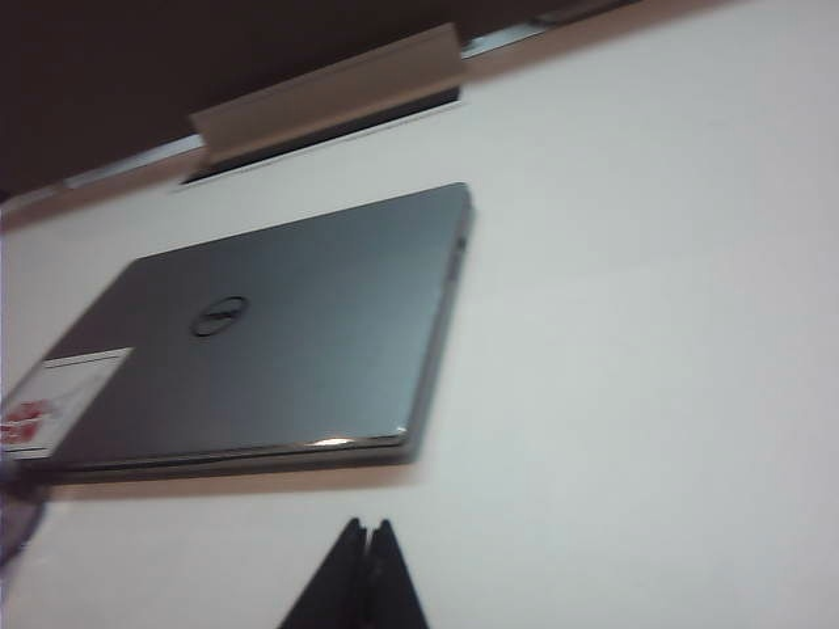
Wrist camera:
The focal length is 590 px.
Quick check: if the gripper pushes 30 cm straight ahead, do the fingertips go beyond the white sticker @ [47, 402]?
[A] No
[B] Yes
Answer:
[B]
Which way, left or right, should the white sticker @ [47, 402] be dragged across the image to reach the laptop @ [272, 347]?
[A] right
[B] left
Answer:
[A]
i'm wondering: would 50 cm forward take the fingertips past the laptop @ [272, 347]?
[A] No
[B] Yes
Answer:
[B]
